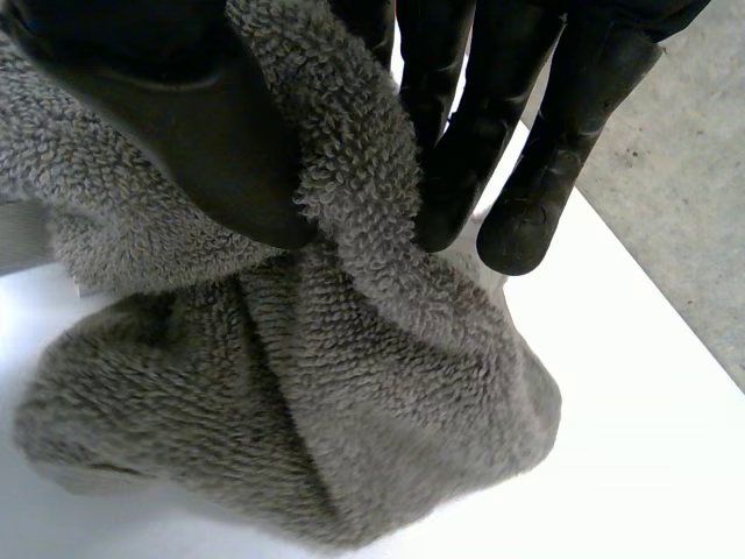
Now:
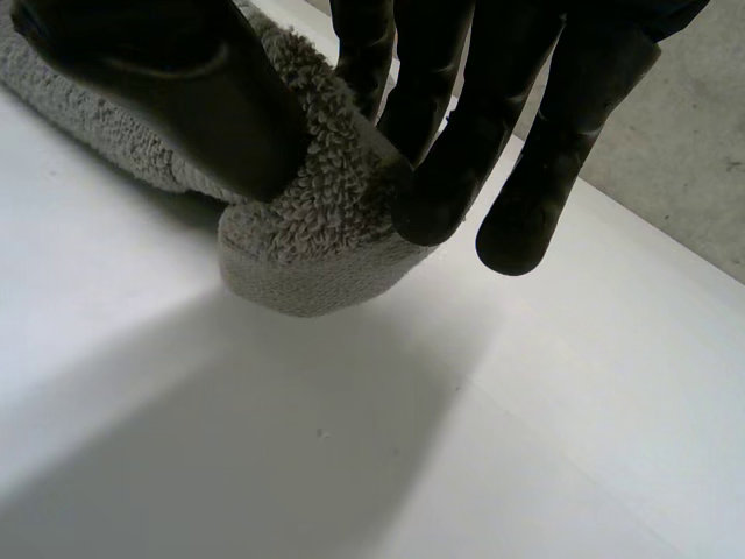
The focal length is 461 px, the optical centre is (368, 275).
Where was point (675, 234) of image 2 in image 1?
[692, 322]
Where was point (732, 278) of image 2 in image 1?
[734, 385]
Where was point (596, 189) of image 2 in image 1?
[627, 251]
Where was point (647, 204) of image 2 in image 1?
[674, 283]
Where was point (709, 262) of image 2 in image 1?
[716, 361]
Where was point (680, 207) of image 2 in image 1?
[706, 297]
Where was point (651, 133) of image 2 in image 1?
[703, 213]
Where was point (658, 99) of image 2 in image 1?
[722, 180]
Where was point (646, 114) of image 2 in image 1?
[704, 192]
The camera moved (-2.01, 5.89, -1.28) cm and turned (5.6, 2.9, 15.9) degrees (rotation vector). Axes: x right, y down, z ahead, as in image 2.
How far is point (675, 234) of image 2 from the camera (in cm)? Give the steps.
Match in image 1: (692, 322)
Lens distortion: small
Without the rotation = (692, 322) rotated by (-5.6, -2.9, -15.9) degrees = (667, 280)
Parallax in y = 280 - 234 = 46 px
Pixels from centre = 280 - 275 = 5 px
Depth = (focal length × move down - pixels from centre × move ahead) / parallax = (461 × 5.89 - 5 × (-1.28)) / 46 = (2715.29 - (-6.4)) / 46 = 2721.69 / 46 = 59.2 cm
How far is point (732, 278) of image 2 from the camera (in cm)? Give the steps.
Match in image 1: (734, 385)
Lens distortion: small
Without the rotation = (734, 385) rotated by (-5.6, -2.9, -15.9) degrees = (725, 328)
Parallax in y = 328 - 278 = 50 px
Pixels from centre = 328 - 275 = 53 px
Depth = (focal length × move down - pixels from centre × move ahead) / parallax = (461 × 5.89 - 53 × (-1.28)) / 50 = (2715.29 - (-67.84)) / 50 = 2783.13 / 50 = 55.7 cm
